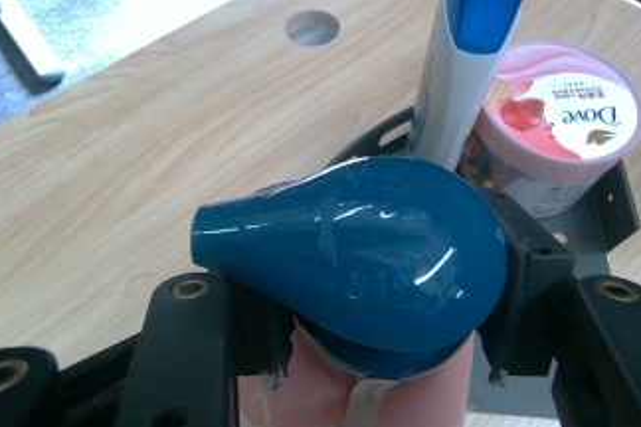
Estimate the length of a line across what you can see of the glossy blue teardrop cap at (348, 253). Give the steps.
Actual size ≈ 3.6 cm
Opposite edges: (306, 319), (411, 158)
Size in the image = √((411 − 306)² + (319 − 158)²) = 192 px
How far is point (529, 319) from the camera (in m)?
0.079
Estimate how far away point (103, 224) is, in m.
0.295
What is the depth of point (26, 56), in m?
1.196
